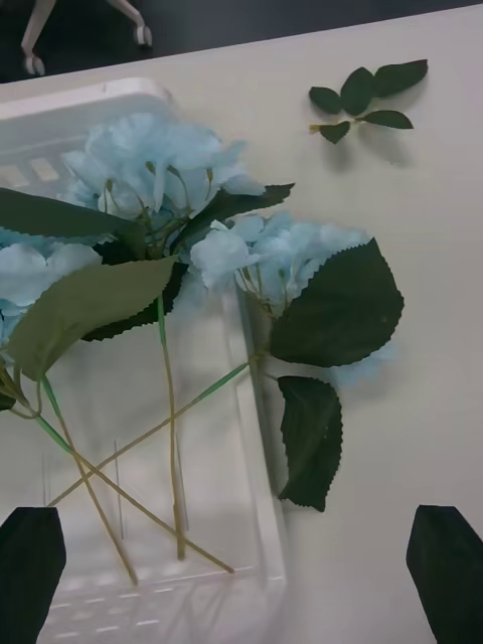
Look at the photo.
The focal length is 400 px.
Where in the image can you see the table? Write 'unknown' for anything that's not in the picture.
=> column 423, row 243
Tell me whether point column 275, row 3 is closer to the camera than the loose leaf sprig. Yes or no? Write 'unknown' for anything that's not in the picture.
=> no
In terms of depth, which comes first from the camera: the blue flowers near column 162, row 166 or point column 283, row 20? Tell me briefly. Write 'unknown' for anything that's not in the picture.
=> the blue flowers near column 162, row 166
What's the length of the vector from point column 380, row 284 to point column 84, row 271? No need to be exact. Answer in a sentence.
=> The distance is about 18cm.
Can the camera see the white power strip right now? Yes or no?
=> no
